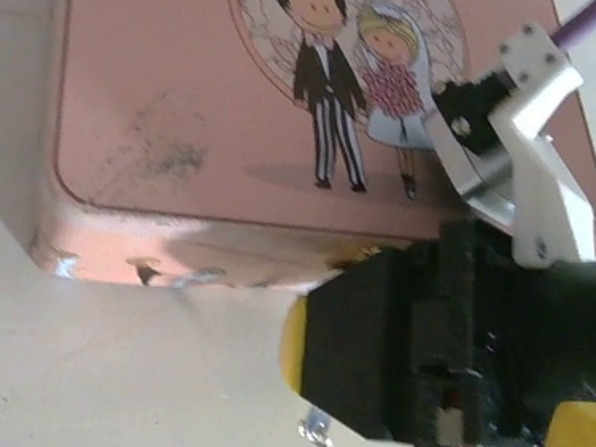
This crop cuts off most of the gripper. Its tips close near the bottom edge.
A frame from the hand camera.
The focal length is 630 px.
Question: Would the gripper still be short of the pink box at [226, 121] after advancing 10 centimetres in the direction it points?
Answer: Yes.

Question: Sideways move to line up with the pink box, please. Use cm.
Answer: Left 0.9 centimetres.

